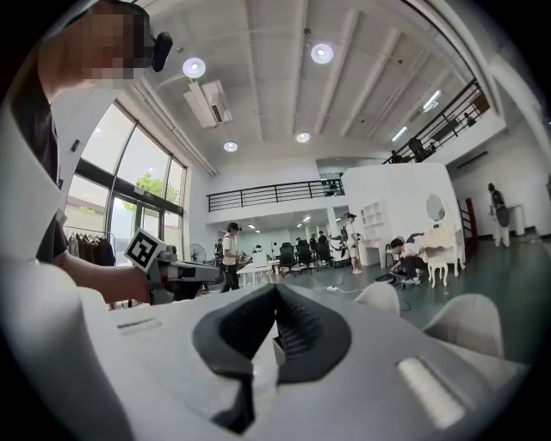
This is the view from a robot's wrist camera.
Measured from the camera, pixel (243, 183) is 554 centimeters away.
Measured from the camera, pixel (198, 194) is 471 centimeters away.
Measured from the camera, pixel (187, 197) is 413 centimeters away.
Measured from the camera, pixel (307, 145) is 593 centimeters away.
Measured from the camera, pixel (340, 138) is 602 centimeters away.
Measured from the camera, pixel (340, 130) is 565 centimeters away.
